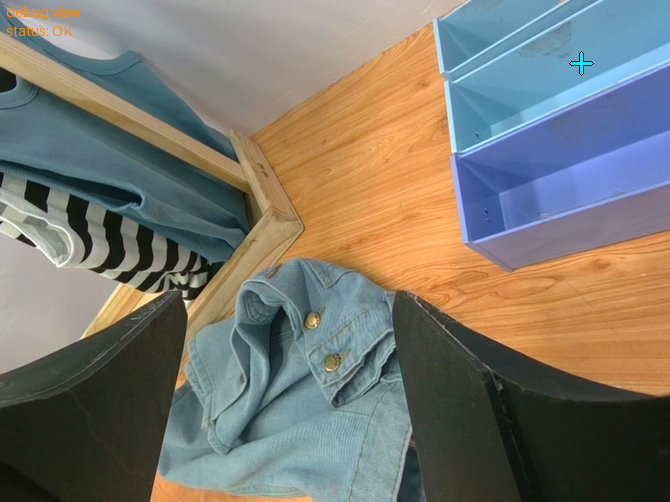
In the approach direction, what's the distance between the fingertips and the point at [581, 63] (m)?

0.249 m

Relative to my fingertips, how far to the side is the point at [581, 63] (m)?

right 0.226 m

